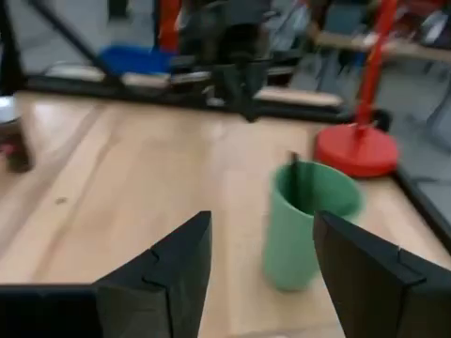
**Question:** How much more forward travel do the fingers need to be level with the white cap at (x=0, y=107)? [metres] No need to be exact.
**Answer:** 0.28 m.

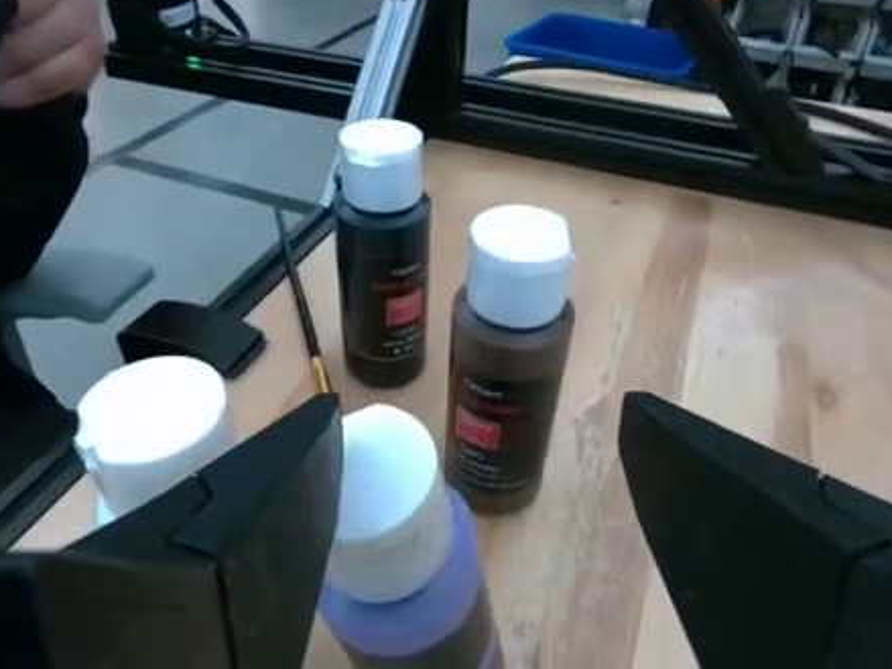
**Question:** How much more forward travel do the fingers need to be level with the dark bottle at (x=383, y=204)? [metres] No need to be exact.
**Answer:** 0.11 m.

